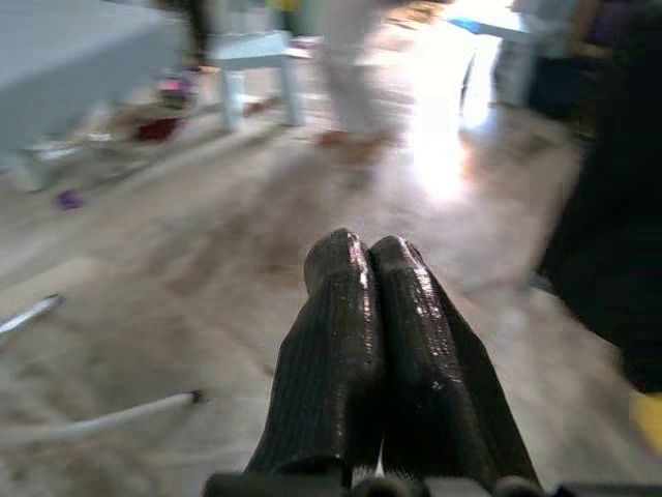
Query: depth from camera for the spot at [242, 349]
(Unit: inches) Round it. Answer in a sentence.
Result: The estimated depth of the spot at [242, 349] from the camera is 38 in.
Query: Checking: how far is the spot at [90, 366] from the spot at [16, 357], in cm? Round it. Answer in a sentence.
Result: The straight-line distance between the spot at [90, 366] and the spot at [16, 357] is 18 cm.
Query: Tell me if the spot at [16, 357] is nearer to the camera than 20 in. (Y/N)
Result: N.
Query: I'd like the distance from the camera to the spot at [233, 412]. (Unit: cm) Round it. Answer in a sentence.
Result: The depth of the spot at [233, 412] is 86 cm.
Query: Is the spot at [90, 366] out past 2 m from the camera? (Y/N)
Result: N.
